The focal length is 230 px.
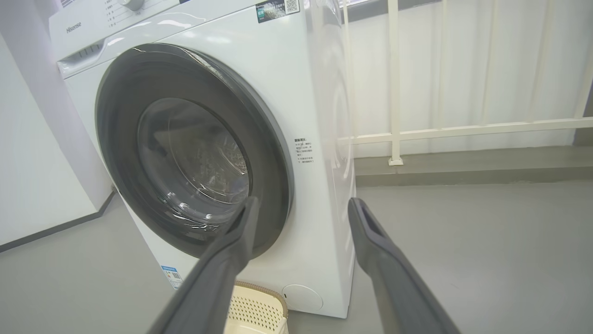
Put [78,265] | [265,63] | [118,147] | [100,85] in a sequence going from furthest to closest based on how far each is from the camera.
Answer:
1. [78,265]
2. [118,147]
3. [100,85]
4. [265,63]

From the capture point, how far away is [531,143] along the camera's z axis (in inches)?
44.43

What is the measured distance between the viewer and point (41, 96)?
1354 millimetres

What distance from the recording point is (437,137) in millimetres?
1163

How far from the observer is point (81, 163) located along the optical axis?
1603 mm

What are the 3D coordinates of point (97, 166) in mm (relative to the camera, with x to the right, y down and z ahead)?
(-1565, -144, 1763)

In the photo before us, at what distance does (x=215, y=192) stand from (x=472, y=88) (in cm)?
129.0

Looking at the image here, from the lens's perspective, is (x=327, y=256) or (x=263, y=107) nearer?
(x=263, y=107)

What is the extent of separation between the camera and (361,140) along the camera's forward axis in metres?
1.299

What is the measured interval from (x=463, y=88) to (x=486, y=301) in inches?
39.65

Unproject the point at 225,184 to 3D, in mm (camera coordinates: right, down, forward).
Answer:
(-166, -2, 545)

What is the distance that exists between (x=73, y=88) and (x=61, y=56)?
0.072 meters

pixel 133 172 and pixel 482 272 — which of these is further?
pixel 482 272

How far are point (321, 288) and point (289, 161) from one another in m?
0.334

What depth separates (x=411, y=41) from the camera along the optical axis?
1097 mm

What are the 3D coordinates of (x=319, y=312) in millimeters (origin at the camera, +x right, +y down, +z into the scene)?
(64, 337, 599)

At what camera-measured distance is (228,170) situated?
52.4 centimetres

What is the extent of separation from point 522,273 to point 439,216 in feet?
1.065

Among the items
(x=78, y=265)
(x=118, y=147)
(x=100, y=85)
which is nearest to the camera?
(x=100, y=85)

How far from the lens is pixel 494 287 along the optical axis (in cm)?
59.3

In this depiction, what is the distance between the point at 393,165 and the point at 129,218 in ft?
5.471

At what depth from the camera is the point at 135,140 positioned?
1.691ft

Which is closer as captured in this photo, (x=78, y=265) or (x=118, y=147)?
(x=118, y=147)
